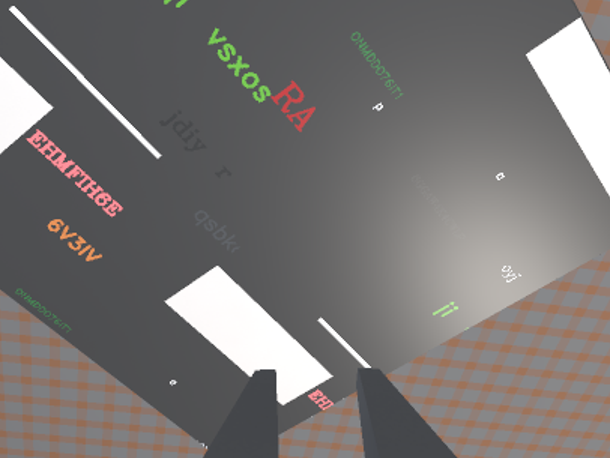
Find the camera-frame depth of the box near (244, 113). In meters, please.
about 0.219m
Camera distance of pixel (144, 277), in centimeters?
about 25.3cm
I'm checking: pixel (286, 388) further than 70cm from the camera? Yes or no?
no
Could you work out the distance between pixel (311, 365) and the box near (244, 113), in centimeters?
about 12.2cm
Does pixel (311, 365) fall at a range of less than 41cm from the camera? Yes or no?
yes
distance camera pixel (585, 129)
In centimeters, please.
about 23.2cm
